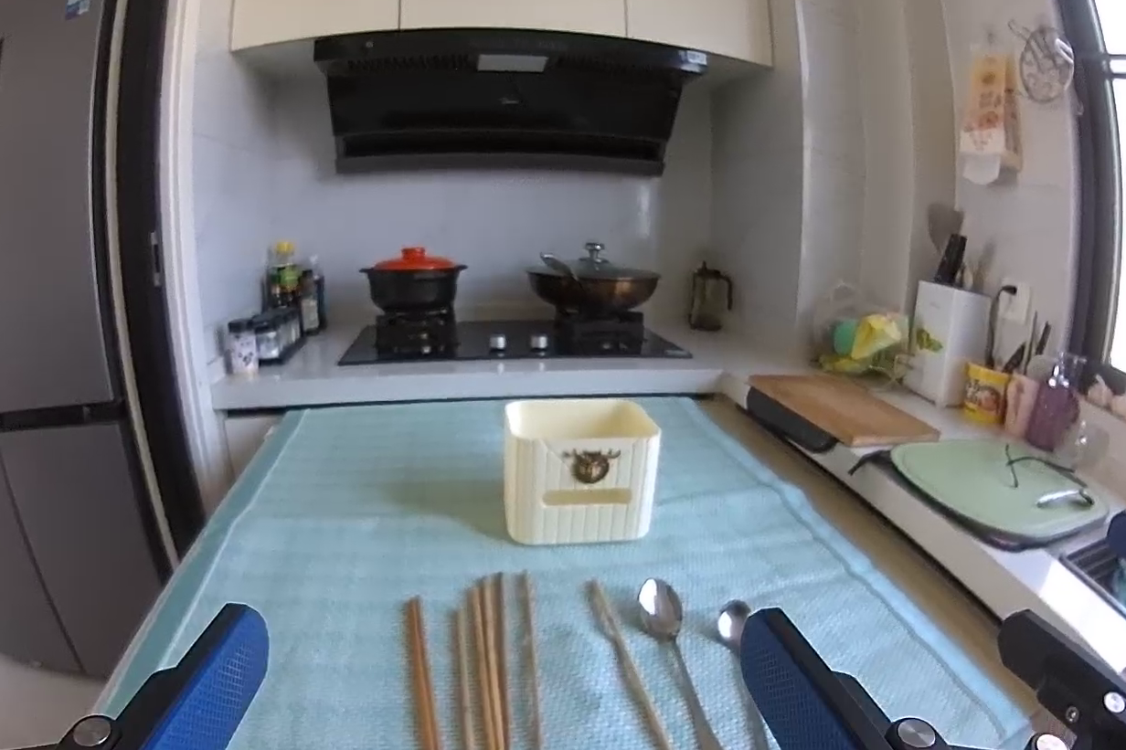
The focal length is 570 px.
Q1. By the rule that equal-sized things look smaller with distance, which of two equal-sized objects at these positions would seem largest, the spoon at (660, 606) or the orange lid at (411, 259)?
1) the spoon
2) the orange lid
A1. 1

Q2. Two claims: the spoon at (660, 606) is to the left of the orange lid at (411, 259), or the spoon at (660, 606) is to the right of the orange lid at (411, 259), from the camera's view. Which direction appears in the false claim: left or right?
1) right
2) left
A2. 2

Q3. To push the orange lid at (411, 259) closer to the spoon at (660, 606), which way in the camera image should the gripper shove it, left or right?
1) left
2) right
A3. 2

